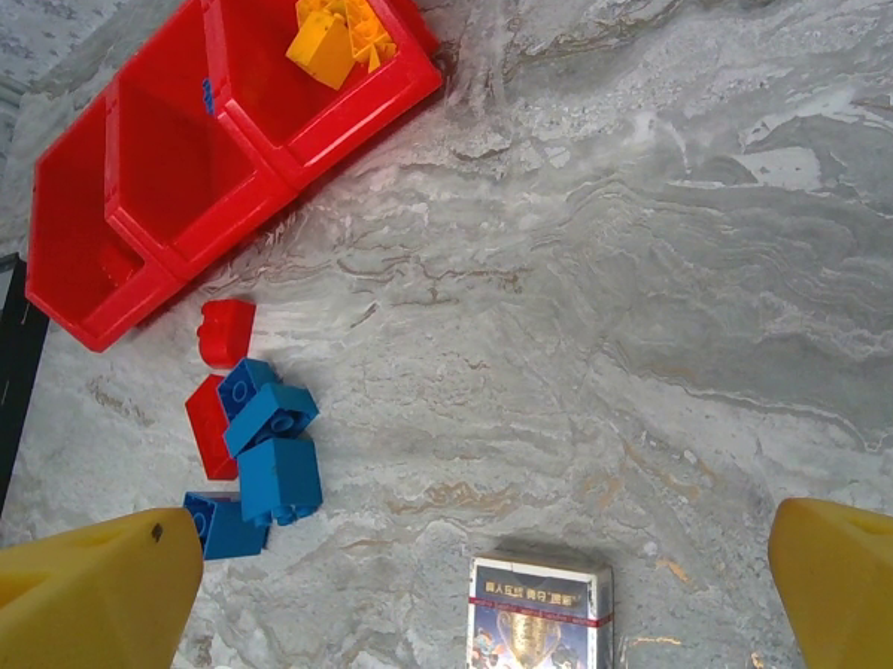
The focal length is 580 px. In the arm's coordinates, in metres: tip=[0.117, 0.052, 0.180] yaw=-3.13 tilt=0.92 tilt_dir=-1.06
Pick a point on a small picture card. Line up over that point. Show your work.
Small picture card: at (537, 617)
Spot straight below the gripper: (712, 514)
Gap right in the picture ≈ -0.070 m
Gap up in the picture ≈ -0.039 m
Picture right, in the arm's axes = (cos(yaw), sin(yaw)) = (cos(-3.13), sin(-3.13)) = (-1.000, -0.012)
Picture up, in the arm's axes = (-sin(yaw), cos(yaw)) = (0.012, -1.000)
Move = gap right × picture right + gap up × picture up = -0.070 × (-1.000, -0.012) + (-0.039) × (0.012, -1.000) = (0.070, 0.040) m
Target = tip + move = (0.117, 0.052) + (0.070, 0.040) = (0.187, 0.092) m
Length of the move = √(0.070² + 0.040²) = 0.081 m
Lined up before the move (within 0.02 m)? 0.081 ≥ 0.02, so no
